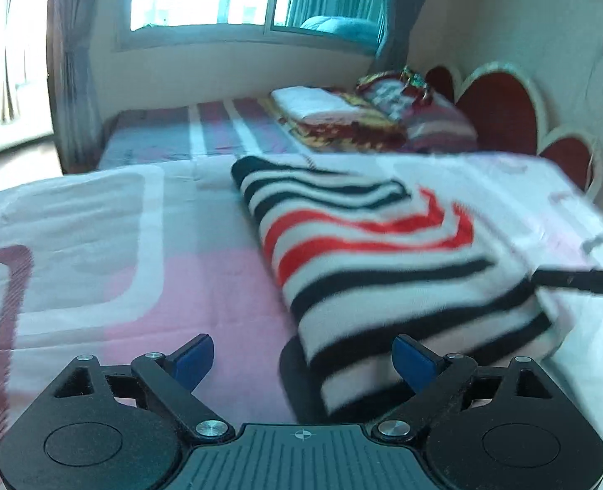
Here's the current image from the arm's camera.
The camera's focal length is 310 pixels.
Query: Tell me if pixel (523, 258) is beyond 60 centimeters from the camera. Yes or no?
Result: no
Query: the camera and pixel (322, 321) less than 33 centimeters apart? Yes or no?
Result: yes
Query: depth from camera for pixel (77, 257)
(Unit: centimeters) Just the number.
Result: 23
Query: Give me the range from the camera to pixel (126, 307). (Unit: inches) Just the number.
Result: 8
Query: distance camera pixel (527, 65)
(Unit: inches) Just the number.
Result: 45
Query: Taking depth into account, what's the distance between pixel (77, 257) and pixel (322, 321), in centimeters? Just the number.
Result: 22
